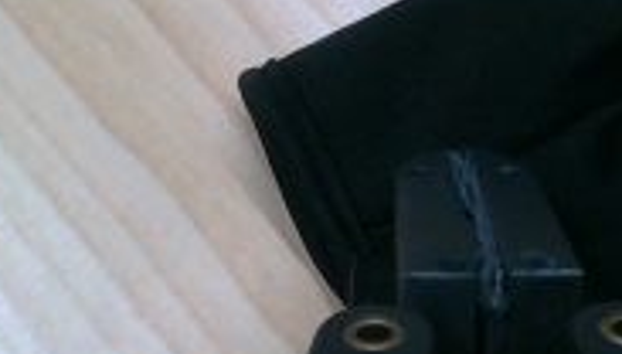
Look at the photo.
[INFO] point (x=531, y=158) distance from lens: 10.9 cm
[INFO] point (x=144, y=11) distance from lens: 14.5 cm
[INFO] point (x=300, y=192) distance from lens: 11.0 cm
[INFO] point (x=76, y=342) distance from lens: 11.9 cm
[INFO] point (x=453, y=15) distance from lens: 11.7 cm
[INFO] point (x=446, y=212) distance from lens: 8.6 cm
